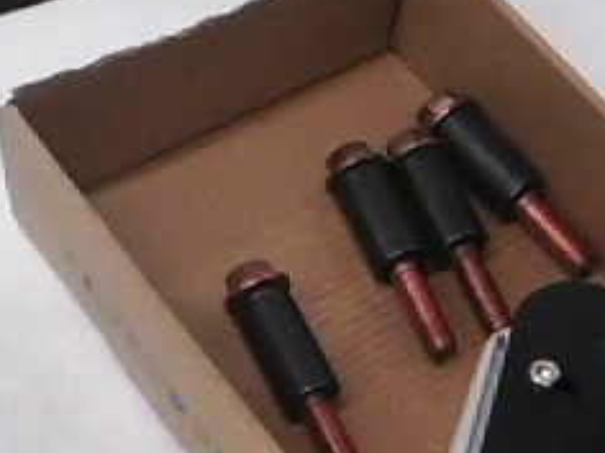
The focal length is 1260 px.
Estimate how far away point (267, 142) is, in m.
0.397
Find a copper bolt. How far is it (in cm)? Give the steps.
Location: (429, 318)
Opposite edges: (400, 261), (446, 356)
Span in pixels = sqrt((446 - 400)^2 + (356 - 261)^2) = 106 px
Real span ≈ 3.2 cm
Depth = focal length * real span / span in pixels = 1260 * 3.2 / 106 = 38.0 cm
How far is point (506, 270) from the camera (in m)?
0.386
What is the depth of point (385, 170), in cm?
38.1
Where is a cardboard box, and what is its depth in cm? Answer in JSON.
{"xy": [167, 159], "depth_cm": 38.9}
